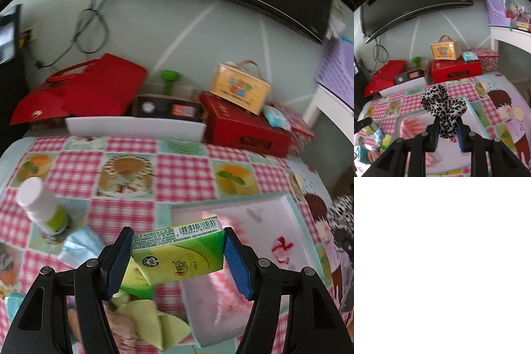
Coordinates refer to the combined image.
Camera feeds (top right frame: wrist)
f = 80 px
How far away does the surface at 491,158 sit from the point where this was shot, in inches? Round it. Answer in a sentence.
From the viewpoint of this photo, the surface at 491,158 is 2 inches away.
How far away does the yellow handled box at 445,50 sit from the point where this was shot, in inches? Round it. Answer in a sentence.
From the viewpoint of this photo, the yellow handled box at 445,50 is 22 inches away.
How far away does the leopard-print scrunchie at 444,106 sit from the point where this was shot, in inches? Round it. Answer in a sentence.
From the viewpoint of this photo, the leopard-print scrunchie at 444,106 is 4 inches away.
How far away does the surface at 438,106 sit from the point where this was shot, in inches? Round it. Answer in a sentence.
From the viewpoint of this photo, the surface at 438,106 is 4 inches away.
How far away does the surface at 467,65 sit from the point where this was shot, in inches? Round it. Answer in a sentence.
From the viewpoint of this photo, the surface at 467,65 is 20 inches away.
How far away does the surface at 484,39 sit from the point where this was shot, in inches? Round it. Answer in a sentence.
From the viewpoint of this photo, the surface at 484,39 is 24 inches away.
